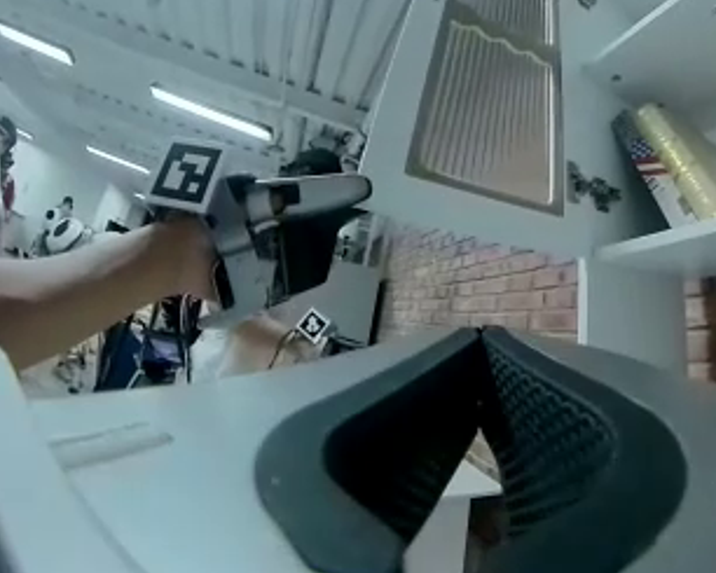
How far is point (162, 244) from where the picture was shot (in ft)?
1.027

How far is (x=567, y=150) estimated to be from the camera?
0.394 m

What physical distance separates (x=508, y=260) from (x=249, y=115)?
10.607 ft

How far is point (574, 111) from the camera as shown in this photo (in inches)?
15.83

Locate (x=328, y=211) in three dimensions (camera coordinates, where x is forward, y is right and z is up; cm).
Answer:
(31.4, -2.7, 6.3)

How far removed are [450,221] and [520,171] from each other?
0.120 meters

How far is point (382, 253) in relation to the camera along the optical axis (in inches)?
108.95

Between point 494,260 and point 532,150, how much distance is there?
2.712 ft

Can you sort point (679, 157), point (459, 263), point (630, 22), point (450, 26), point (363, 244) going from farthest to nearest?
point (363, 244) > point (459, 263) > point (630, 22) > point (450, 26) > point (679, 157)

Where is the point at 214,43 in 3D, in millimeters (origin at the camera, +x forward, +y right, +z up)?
(2546, -1331, 1836)

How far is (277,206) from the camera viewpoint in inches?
12.08

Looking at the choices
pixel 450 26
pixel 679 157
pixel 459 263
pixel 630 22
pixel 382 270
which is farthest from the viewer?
pixel 382 270

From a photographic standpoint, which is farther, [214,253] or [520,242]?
[520,242]

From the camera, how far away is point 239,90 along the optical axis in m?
2.822

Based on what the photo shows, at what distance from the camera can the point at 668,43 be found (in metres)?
0.285

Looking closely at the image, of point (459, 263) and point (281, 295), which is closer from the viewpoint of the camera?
point (281, 295)

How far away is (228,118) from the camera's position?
3.115m

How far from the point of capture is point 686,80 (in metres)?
0.331

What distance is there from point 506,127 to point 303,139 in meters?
3.780

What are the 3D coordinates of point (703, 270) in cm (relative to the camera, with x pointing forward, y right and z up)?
(36.3, 48.2, -1.8)

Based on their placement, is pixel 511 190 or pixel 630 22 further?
pixel 630 22

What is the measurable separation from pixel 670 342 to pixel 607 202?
24.6cm

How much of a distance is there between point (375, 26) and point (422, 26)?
1990 mm
